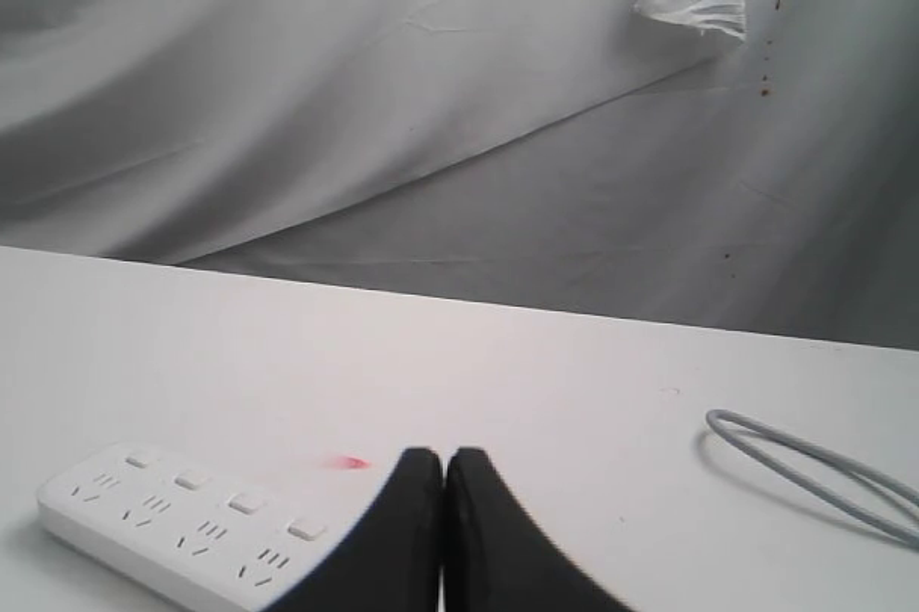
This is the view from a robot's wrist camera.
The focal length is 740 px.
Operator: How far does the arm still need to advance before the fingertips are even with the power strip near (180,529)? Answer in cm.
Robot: 22
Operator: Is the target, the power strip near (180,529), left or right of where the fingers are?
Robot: left
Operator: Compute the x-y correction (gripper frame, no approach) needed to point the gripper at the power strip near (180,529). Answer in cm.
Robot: left 13, down 15
